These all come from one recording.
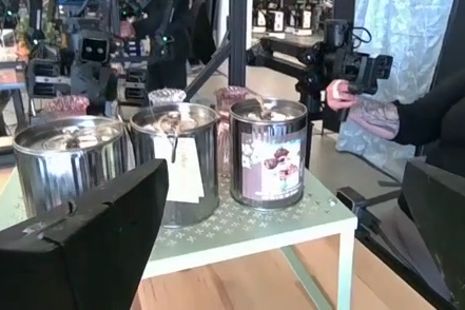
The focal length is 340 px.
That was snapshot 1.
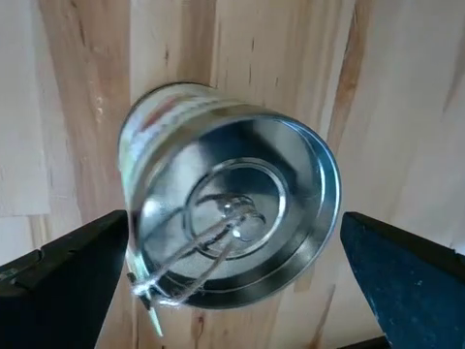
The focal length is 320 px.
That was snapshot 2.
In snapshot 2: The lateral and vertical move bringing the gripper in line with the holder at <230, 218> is 0.2 centimetres to the left and 0.3 centimetres up.
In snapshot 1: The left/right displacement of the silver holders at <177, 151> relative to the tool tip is 7.6 centimetres to the left.
